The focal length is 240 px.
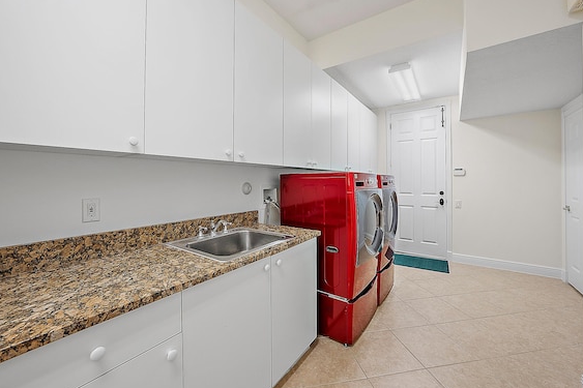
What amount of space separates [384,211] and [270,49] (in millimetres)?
1755

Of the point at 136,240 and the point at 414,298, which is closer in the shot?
the point at 136,240

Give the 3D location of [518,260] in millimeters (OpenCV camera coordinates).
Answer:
(3091, 894, 3565)

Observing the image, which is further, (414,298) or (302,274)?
(414,298)

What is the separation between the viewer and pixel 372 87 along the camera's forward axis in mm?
3472

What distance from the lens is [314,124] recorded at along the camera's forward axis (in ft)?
7.34

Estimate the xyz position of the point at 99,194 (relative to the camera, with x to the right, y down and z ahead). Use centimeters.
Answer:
(-97, 0, 119)

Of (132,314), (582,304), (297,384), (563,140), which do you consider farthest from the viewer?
(563,140)

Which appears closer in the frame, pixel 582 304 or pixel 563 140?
pixel 582 304

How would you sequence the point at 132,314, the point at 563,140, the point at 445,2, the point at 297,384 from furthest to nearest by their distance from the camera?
the point at 563,140 → the point at 445,2 → the point at 297,384 → the point at 132,314

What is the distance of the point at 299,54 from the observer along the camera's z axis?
197 centimetres

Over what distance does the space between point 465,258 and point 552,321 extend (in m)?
1.60

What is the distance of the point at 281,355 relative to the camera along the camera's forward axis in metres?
1.49

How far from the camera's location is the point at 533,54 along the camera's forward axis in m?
1.79

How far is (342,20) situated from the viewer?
2481 millimetres

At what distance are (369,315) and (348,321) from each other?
0.44 m

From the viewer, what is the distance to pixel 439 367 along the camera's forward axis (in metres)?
1.75

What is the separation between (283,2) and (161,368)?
9.08 feet

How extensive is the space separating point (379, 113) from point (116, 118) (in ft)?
14.4

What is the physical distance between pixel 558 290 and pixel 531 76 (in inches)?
96.4

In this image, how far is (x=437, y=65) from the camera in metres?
2.88

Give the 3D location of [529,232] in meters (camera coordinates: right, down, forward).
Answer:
(3.20, 0.50, 3.50)

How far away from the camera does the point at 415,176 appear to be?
13.9ft
